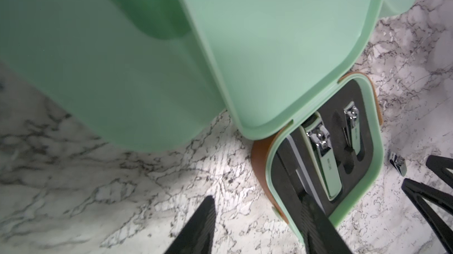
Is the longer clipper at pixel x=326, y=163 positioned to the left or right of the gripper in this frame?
For the longer clipper at pixel x=326, y=163, it's right.

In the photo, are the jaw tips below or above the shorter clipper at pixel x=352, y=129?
In the photo, the jaw tips are below the shorter clipper at pixel x=352, y=129.

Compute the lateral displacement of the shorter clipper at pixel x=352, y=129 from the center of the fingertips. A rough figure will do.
For the shorter clipper at pixel x=352, y=129: 3 inches to the right.

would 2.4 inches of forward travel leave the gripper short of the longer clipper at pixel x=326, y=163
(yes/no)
no

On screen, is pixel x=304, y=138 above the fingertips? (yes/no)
Yes.

